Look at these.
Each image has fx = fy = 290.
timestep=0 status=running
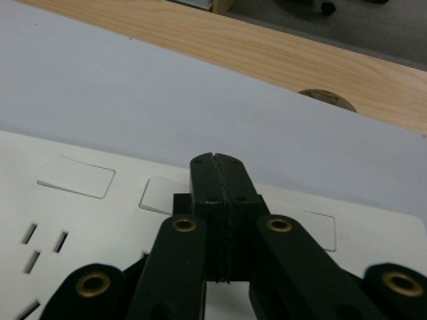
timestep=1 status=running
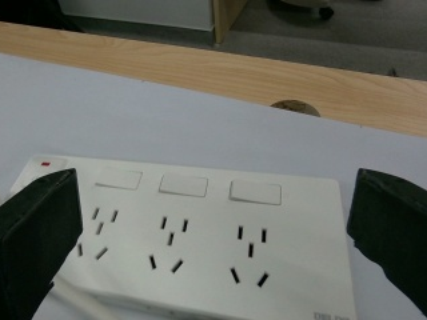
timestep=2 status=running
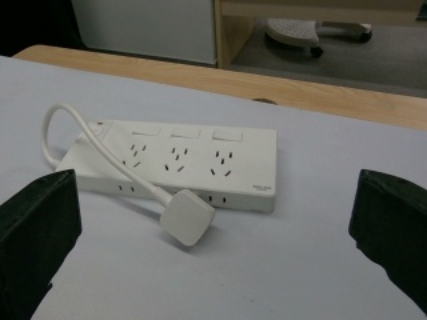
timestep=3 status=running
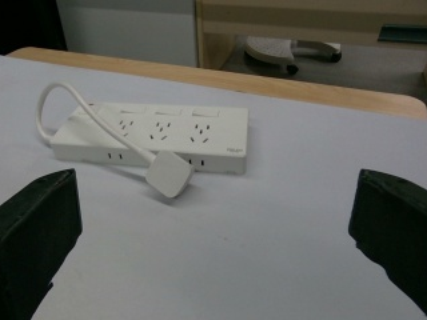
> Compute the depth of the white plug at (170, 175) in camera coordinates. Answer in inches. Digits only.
10.1
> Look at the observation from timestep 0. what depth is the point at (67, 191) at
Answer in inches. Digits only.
4.3
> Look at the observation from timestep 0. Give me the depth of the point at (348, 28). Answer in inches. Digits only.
54.9
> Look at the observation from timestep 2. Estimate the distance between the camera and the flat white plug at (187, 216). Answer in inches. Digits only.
8.9
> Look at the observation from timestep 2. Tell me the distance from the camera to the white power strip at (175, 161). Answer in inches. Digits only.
10.8
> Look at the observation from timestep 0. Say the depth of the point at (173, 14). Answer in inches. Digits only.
10.8
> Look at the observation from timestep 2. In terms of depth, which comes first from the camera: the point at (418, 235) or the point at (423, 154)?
point at (418, 235)
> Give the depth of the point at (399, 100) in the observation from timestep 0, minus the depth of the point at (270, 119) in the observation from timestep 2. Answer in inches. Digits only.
-5.0
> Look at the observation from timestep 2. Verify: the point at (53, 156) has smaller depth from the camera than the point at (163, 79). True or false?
true
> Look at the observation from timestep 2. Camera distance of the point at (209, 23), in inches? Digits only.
55.9
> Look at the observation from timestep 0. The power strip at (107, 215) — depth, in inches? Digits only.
4.1
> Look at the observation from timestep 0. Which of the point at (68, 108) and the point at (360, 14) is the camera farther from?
point at (360, 14)
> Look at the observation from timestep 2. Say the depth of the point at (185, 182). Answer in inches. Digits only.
10.1
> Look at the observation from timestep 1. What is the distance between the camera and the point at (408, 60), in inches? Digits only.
50.0
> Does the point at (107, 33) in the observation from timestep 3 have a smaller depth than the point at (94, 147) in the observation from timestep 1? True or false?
false
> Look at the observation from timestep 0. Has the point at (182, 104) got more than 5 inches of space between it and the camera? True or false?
true
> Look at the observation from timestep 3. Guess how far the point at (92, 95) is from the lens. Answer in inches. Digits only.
16.6
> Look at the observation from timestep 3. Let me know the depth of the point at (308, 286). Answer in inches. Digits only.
8.3
